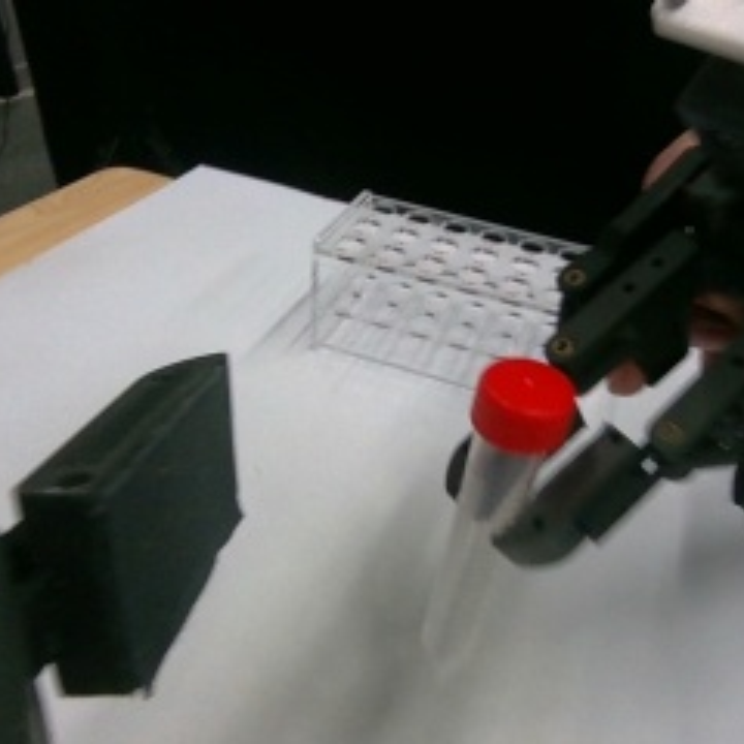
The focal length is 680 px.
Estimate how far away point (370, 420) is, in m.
0.37
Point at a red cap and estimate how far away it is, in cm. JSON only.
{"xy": [522, 410], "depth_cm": 13.8}
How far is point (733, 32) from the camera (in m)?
0.14
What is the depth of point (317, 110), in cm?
110.7
